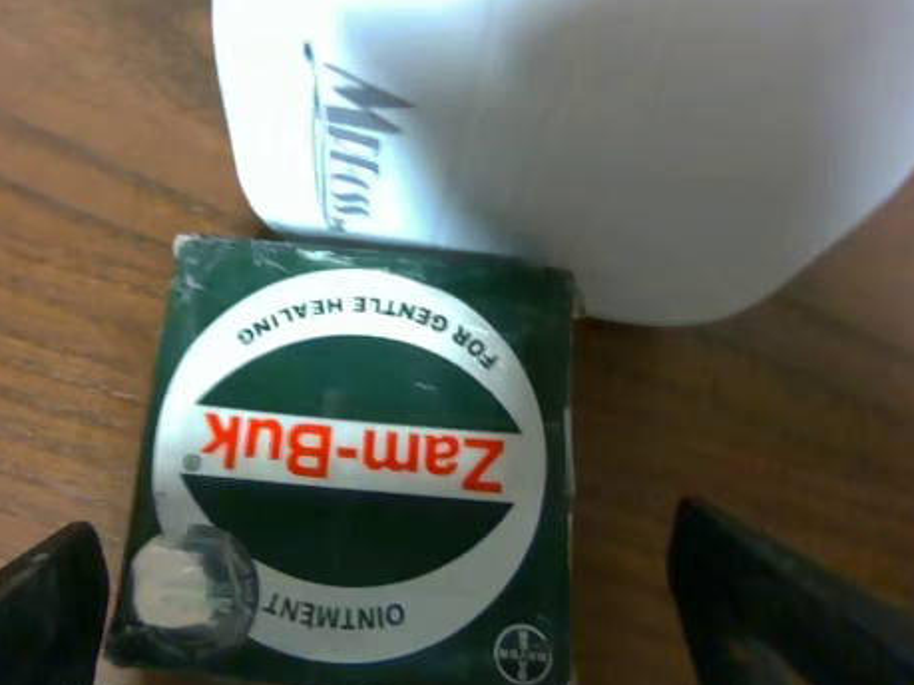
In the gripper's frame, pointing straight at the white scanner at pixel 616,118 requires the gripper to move up.
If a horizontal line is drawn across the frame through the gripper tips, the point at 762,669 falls below it.
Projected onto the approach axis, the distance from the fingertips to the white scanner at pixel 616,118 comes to 0.011 m.
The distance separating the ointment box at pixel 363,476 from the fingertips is 0.016 m.
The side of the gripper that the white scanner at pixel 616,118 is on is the right.
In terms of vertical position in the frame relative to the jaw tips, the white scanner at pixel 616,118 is further up.
